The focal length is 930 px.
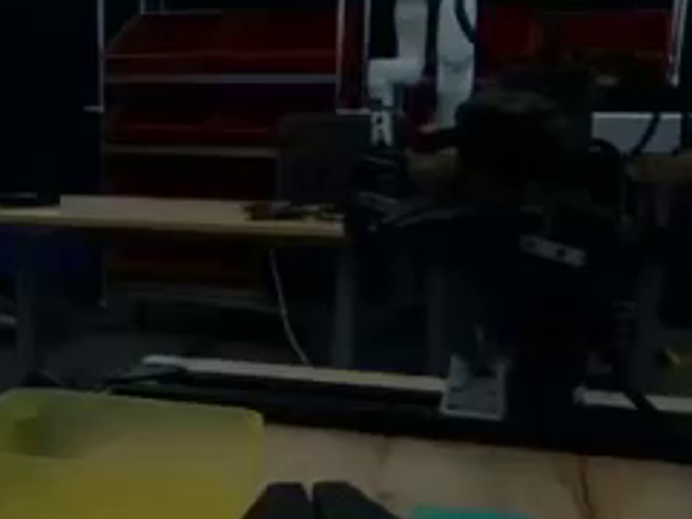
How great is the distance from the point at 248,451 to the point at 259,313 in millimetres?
2991

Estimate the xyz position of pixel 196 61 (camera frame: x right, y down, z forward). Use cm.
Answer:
(-63.3, -81.6, 393.0)

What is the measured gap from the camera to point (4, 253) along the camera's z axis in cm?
367.0

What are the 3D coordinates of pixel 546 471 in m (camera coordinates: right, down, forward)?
(0.145, 0.157, 0.692)

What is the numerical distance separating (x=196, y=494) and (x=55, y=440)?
0.586ft

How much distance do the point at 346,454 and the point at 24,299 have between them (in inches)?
119.71

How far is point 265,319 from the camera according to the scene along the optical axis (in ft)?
11.609

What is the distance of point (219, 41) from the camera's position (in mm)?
3931

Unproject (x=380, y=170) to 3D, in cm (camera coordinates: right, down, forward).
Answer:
(2.1, -5.9, 65.8)

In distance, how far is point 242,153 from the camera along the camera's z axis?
3841mm

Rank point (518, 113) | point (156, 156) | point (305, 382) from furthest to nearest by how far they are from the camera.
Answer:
point (156, 156) > point (305, 382) > point (518, 113)

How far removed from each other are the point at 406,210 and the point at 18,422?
29.8cm

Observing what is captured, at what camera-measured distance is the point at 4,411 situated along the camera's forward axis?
603mm

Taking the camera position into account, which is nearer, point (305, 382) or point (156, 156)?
point (305, 382)

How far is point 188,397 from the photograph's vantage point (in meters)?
0.790

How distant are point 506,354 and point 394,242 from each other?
0.273 metres

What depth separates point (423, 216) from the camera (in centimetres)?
56.9

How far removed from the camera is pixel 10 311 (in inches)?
144.74

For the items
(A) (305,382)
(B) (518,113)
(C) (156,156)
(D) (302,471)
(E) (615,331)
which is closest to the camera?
(B) (518,113)

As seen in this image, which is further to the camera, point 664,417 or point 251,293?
point 251,293

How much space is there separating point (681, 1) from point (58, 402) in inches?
147.90

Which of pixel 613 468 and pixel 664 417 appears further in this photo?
pixel 664 417

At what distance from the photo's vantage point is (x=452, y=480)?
670mm
